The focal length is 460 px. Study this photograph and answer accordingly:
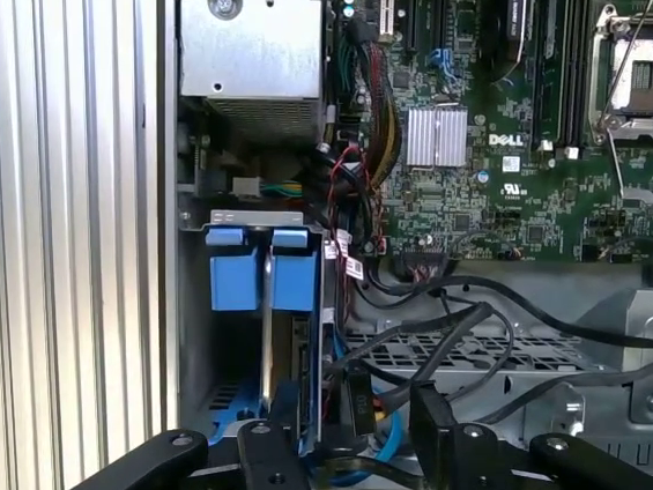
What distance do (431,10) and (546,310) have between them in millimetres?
254

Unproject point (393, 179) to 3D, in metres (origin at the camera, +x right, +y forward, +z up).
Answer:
(0.051, 0.355, 0.050)

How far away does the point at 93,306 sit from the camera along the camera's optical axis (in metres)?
0.369

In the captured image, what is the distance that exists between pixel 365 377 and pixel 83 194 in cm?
27.2

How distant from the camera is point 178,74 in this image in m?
0.206

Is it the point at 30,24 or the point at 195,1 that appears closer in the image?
the point at 195,1

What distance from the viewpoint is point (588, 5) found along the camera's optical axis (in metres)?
0.345

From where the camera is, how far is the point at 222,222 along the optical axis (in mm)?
219

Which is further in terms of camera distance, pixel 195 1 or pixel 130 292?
pixel 130 292

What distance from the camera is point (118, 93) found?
36.4cm

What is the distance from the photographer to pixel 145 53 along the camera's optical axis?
14.33 inches

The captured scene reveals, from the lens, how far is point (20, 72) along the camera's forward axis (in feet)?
1.177

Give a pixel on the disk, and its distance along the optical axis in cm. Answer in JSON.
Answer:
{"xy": [287, 353], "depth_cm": 22.8}

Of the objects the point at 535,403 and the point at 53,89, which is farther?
the point at 53,89

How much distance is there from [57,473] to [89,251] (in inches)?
7.49

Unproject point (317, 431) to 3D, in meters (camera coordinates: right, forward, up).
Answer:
(-0.005, 0.225, -0.093)

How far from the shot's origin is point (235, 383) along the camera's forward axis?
306 millimetres

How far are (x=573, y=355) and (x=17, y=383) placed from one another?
0.432 meters
